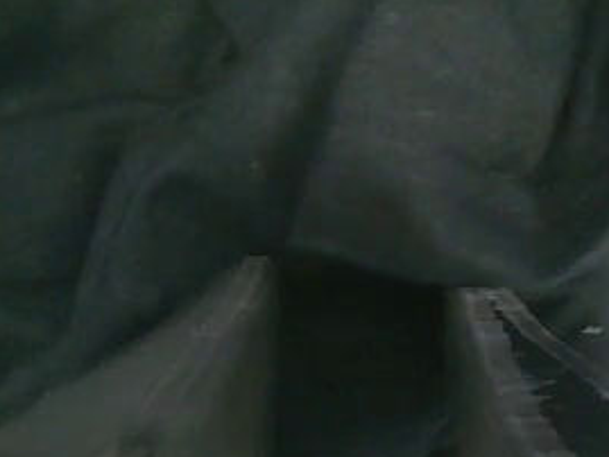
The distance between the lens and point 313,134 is 0.13m.
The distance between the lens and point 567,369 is 0.10m.
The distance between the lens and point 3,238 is 0.14m.
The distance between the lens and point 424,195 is 0.13m.
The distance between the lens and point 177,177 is 0.13m.
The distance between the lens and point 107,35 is 0.14m.
